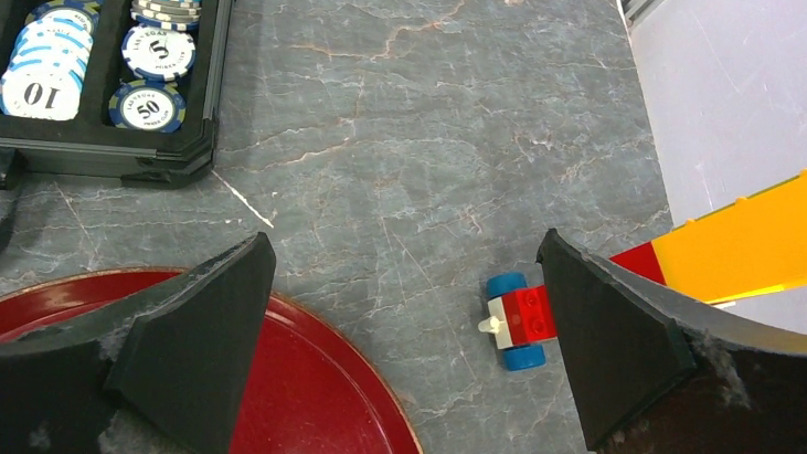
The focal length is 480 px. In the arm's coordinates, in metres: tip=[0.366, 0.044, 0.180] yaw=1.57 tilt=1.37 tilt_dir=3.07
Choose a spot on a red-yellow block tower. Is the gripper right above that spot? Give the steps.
Red-yellow block tower: pixel (764, 228)
Going straight down, the gripper lands at: (326, 330)
Gap right in the image ≈ 0.129 m
Gap up in the image ≈ 0.013 m
Image right, in the arm's axes = (cos(yaw), sin(yaw)) = (cos(1.57), sin(1.57)) = (0.001, 1.000)
Image up, in the arm's axes = (-sin(yaw), cos(yaw)) = (-1.000, 0.001)
Move = gap right × image right + gap up × image up = 0.129 × (0.001, 1.000) + 0.013 × (-1.000, 0.001) = (-0.013, 0.129) m
Goal = tip + move = (0.366, 0.044) + (-0.013, 0.129) = (0.353, 0.173) m
Length of the move = √((-0.013)² + 0.129²) = 0.130 m
Lined up (within 0.02 m)? 0.130 ≥ 0.02, so no
